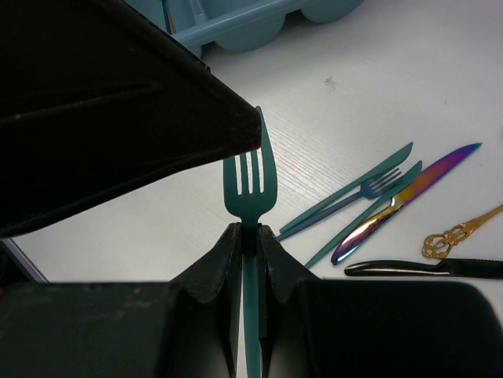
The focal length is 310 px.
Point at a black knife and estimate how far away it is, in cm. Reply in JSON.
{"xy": [472, 268], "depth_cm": 31.1}
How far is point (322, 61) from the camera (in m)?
0.421
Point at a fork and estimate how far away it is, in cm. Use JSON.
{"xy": [247, 205], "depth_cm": 13.2}
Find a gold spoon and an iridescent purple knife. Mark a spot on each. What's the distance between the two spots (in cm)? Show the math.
Gold spoon: pixel (437, 248), depth ≈ 32.4 cm
Iridescent purple knife: pixel (438, 168), depth ≈ 34.6 cm
Difference across the image ≈ 8.7 cm
Depth difference = 34.6 − 32.4 = 2.2 cm
Straight-line distance = √(difference across the image² + depth difference²) = √(8.7² + 2.2²) = 9.0 cm
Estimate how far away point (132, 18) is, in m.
0.066
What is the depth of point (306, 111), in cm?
40.4
